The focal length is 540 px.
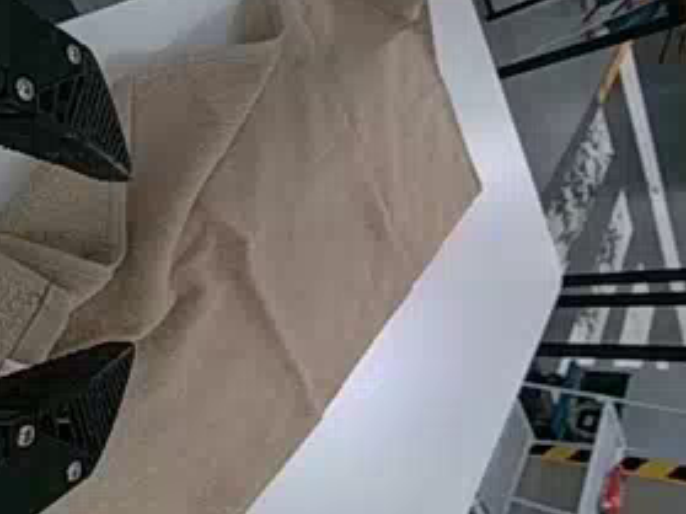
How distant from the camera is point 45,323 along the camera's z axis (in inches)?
10.83

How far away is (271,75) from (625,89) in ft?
17.093

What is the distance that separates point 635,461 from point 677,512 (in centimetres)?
26.0

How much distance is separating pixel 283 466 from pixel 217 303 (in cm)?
14.0

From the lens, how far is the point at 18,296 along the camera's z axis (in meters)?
0.267

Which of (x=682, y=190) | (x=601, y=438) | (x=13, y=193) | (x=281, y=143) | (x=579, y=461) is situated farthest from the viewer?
(x=682, y=190)

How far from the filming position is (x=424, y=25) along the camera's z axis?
59.5 cm

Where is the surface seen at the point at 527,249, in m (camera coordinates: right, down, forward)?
(0.269, -0.011, 0.793)

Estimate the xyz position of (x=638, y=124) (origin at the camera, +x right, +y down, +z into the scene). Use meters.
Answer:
(2.745, -1.239, 5.058)

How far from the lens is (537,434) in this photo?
103.13 inches

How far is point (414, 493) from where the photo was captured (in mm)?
539

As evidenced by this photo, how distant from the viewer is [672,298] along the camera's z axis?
2294 mm

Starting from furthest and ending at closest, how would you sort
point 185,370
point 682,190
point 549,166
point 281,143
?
1. point 682,190
2. point 549,166
3. point 281,143
4. point 185,370

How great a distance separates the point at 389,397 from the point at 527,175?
457mm

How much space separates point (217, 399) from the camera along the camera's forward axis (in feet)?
1.196

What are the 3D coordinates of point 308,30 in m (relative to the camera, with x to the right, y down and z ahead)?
(-0.031, -0.198, 0.464)

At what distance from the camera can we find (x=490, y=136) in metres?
0.735

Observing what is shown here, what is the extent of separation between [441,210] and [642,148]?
5329mm

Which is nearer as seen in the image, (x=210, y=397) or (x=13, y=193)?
(x=13, y=193)

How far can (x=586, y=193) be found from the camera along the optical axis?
372.2cm

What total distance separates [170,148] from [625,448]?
252.9 centimetres

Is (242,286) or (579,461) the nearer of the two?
(242,286)

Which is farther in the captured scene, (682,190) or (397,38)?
(682,190)
